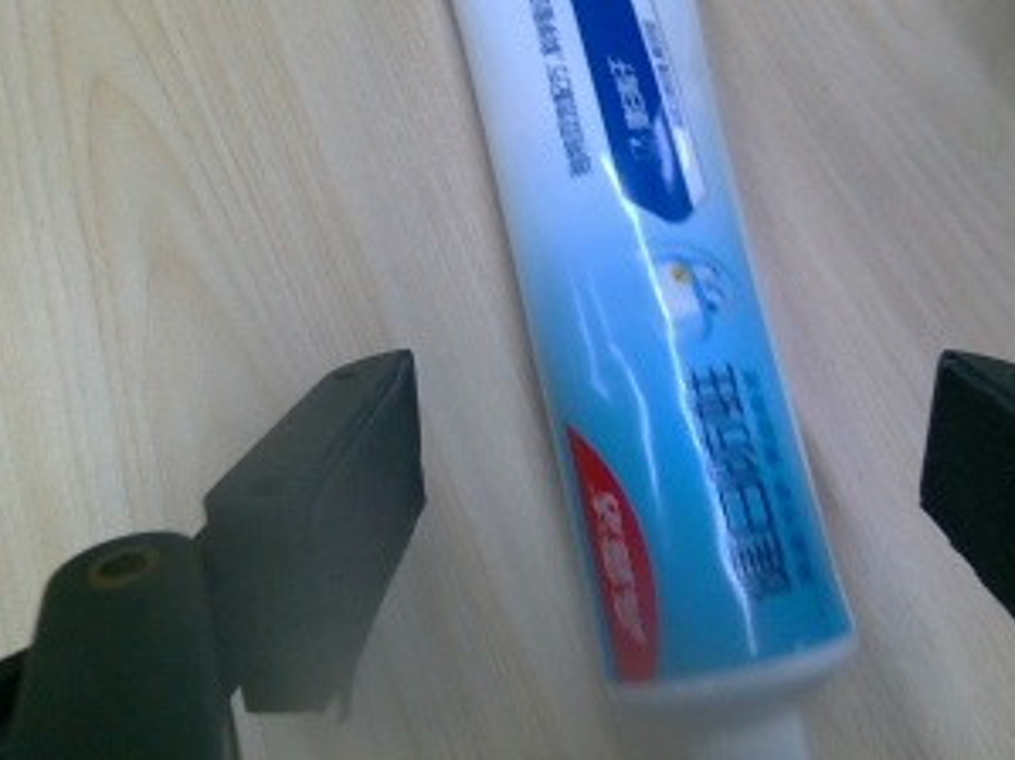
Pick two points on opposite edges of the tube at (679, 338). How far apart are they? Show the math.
Actual size ≈ 3.6 cm
Edge pixels: (537, 372), (765, 319)
Apparent size = √((765 − 537)² + (372 − 319)²) = 234 px
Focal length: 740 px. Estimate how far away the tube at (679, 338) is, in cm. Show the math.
Depth = focal length × actual size / apparent size = 740 × 3.6 / 234 = 11.4 cm
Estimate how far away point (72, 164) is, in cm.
14.9
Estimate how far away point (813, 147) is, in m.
0.152
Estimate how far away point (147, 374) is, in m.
0.139
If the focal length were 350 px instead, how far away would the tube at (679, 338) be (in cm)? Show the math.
Depth = focal length × actual size / apparent size = 350 × 3.6 / 234 = 5.4 cm
